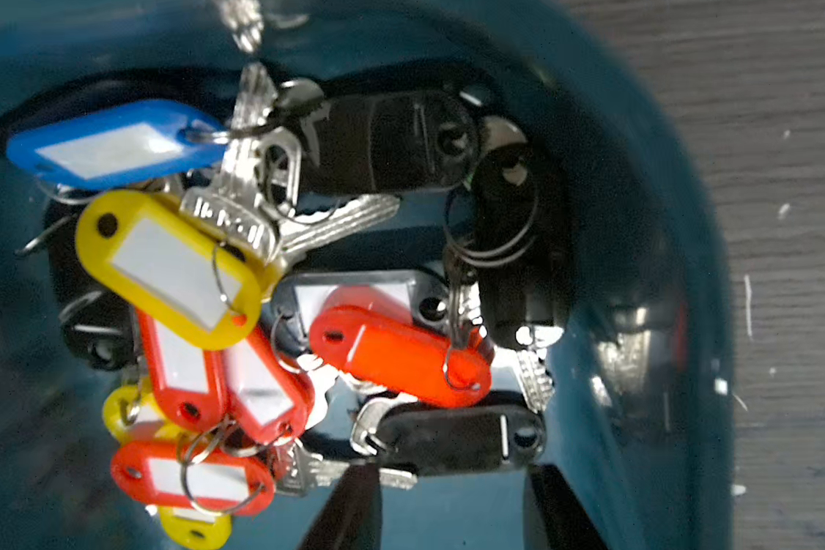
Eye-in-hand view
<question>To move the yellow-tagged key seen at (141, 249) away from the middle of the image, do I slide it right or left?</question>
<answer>Left</answer>
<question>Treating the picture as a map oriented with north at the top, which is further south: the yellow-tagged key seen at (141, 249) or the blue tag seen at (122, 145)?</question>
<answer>The yellow-tagged key</answer>
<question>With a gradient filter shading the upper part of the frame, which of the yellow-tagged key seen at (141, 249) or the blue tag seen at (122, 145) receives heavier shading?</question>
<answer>The blue tag</answer>
